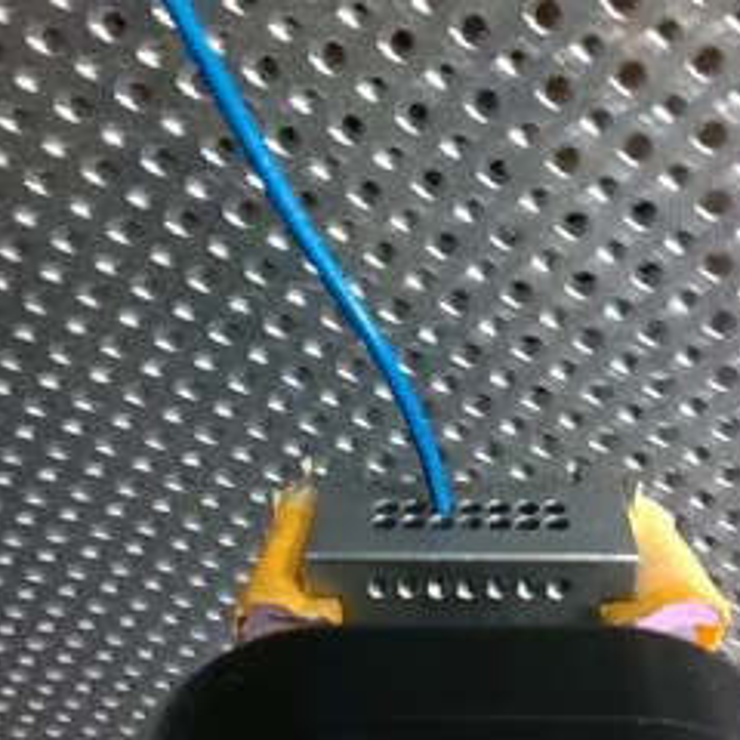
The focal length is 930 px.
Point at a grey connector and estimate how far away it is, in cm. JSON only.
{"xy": [473, 534], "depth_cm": 11.8}
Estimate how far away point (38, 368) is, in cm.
32.9
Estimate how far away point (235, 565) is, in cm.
37.2
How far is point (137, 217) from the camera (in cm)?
29.2
